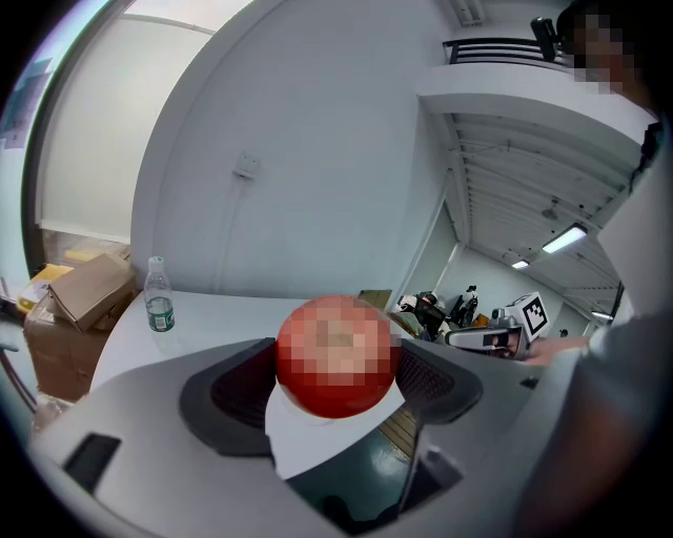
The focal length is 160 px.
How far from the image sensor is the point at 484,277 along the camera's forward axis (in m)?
4.064

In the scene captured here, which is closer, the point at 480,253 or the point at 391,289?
the point at 391,289

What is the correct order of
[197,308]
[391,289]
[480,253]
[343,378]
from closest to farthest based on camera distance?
[343,378] < [197,308] < [391,289] < [480,253]

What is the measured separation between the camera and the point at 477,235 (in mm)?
3656

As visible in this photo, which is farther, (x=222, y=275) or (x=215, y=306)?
(x=222, y=275)

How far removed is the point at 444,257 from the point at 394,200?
3848mm

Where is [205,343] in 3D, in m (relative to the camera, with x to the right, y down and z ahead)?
(-0.349, 0.204, 0.327)

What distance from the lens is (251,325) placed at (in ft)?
1.540

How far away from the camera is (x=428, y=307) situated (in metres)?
2.069

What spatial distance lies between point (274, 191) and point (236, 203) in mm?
160

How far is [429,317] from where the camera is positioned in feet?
6.645

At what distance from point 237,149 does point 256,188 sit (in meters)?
0.159

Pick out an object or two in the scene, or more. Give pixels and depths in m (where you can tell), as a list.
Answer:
- bottle (159,298)
- apple (337,354): 0.068 m

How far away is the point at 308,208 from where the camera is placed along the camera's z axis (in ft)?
2.333

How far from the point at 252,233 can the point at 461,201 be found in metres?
3.041

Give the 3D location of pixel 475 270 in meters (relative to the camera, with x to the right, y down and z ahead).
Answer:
(4.583, 0.125, 4.240)

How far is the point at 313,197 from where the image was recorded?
70.2cm

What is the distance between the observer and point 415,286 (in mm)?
3194
